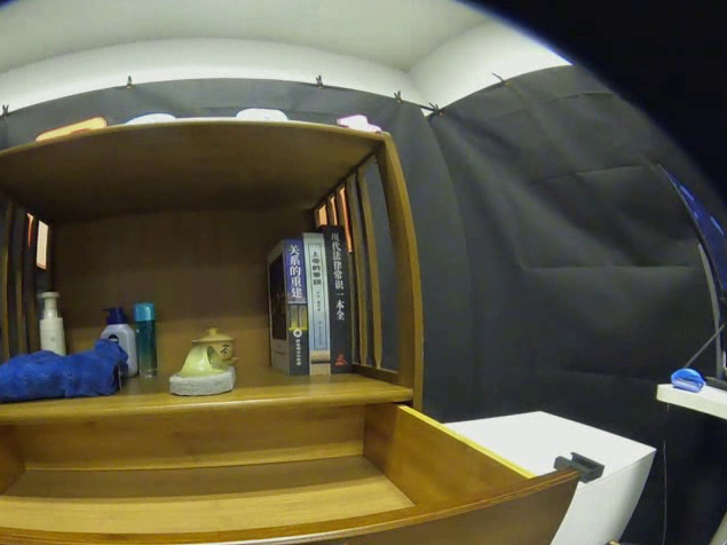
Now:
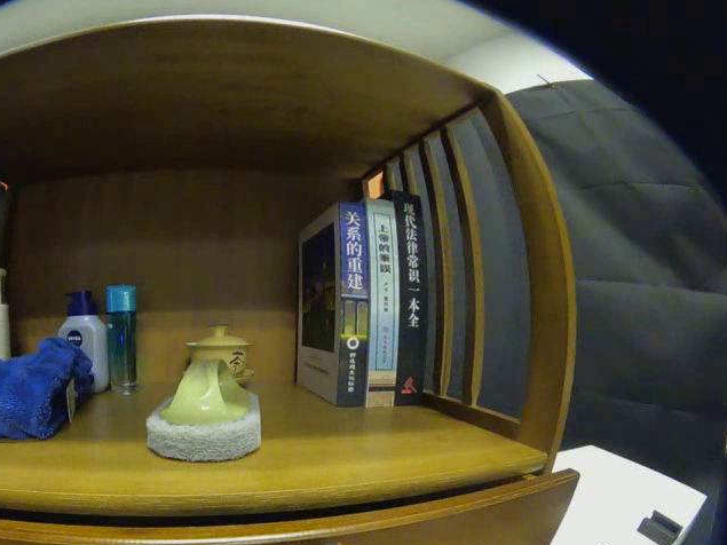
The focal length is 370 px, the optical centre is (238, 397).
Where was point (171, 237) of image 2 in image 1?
[175, 265]
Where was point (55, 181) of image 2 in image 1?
[83, 222]
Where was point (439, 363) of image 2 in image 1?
[358, 342]
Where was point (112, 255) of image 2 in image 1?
[133, 278]
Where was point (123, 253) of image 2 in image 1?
[141, 277]
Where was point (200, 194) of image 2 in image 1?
[194, 231]
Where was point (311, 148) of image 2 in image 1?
[272, 192]
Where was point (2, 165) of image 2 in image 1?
[44, 211]
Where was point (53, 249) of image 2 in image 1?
[88, 275]
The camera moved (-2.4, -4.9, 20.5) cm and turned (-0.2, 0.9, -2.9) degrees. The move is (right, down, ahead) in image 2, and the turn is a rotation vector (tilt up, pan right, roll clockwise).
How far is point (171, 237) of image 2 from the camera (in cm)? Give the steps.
In image 1: (175, 265)
Lens distortion: too large to triangulate
Depth ≈ 46.8 cm
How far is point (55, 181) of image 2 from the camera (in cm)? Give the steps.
In image 1: (83, 222)
Lens distortion: too large to triangulate
Depth ≈ 42.3 cm
